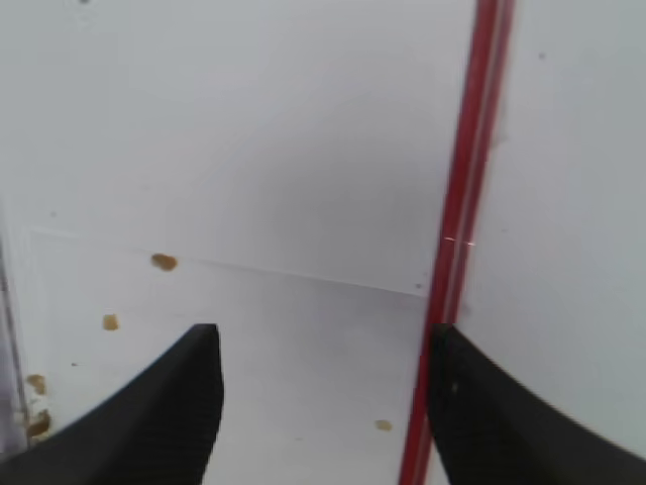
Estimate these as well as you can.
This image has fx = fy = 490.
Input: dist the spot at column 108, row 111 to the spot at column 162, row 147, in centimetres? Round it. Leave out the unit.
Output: 2
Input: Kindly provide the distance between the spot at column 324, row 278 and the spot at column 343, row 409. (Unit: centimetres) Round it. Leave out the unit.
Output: 6
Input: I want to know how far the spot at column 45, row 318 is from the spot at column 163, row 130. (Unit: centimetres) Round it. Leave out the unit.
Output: 9
